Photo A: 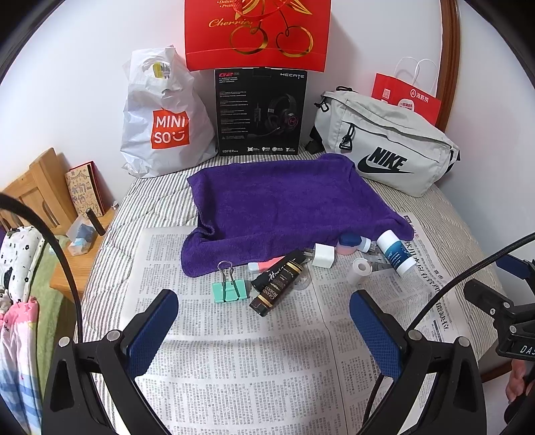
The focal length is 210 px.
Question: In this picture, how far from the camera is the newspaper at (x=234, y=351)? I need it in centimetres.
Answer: 19.9 cm

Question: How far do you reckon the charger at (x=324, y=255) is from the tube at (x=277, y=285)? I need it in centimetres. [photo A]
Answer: 8.0 cm

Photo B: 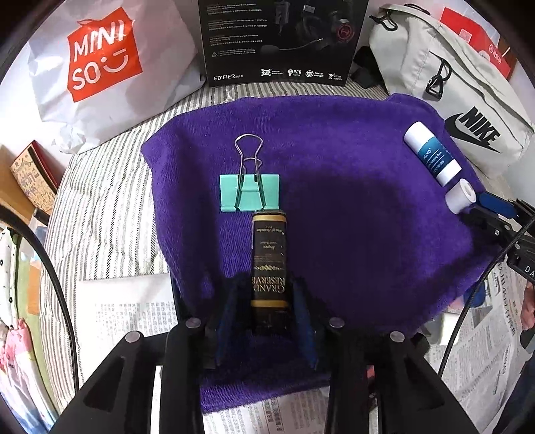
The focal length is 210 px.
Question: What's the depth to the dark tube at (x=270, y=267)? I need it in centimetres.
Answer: 12.2 cm

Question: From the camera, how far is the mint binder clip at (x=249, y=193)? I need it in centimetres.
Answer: 14.0 cm

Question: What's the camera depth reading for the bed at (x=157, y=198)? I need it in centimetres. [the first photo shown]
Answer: 39.3 cm

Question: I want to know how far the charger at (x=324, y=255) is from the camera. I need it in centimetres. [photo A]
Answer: 27.5 cm

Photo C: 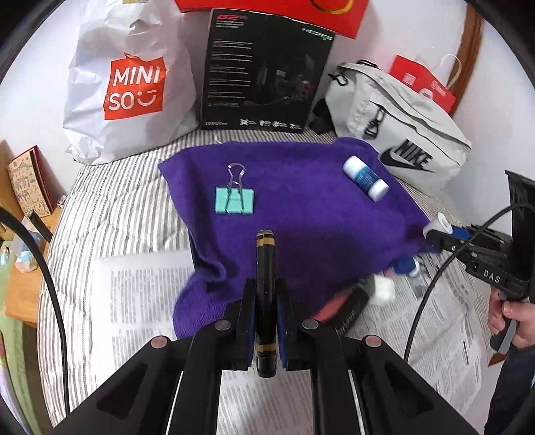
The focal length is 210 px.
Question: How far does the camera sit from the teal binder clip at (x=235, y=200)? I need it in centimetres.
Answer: 22.4 cm

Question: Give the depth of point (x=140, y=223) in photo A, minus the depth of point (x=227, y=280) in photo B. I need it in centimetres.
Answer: 23.0 cm

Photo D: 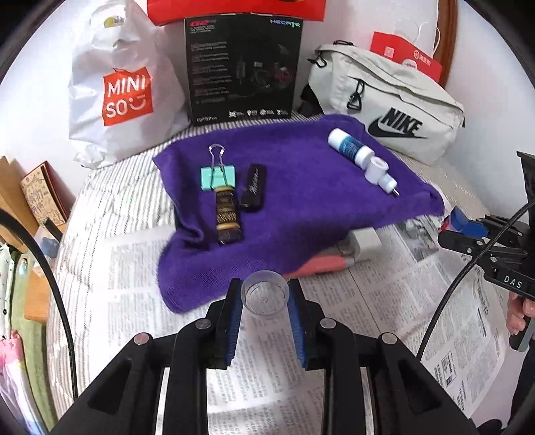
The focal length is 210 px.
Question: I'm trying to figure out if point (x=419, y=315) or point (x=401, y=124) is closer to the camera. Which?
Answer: point (x=419, y=315)

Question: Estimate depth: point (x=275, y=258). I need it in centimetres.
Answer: 16.9 cm

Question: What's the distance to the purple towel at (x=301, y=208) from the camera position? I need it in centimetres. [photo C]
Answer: 25.3 cm

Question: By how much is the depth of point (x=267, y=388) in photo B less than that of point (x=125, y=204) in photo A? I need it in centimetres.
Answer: 27.7 cm

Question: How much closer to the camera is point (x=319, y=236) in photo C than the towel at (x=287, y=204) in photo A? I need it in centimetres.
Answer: 14.3 cm

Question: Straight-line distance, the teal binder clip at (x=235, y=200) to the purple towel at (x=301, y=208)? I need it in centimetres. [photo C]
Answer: 8.4 cm

